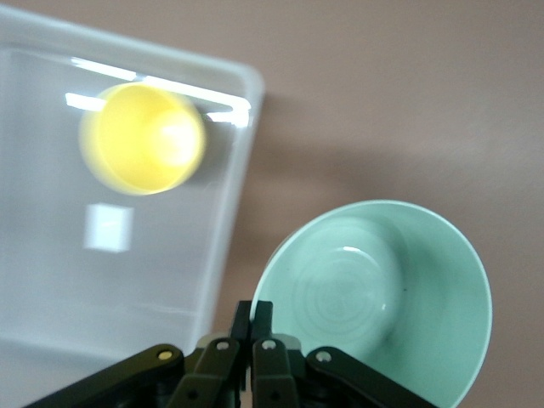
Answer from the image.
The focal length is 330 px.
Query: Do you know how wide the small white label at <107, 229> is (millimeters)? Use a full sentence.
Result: A gripper closing on the small white label at <107, 229> needs an opening of about 47mm.
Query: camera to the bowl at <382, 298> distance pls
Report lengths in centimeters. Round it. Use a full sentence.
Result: Measured from the camera, the bowl at <382, 298> is 21cm away.
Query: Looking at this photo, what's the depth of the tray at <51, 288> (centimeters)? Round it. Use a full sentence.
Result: The tray at <51, 288> has a depth from the camera of 34cm.
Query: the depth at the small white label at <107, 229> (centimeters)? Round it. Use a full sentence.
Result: The small white label at <107, 229> sits 33cm from the camera.
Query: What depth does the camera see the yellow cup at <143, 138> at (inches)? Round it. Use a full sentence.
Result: The camera is separated from the yellow cup at <143, 138> by 12in.
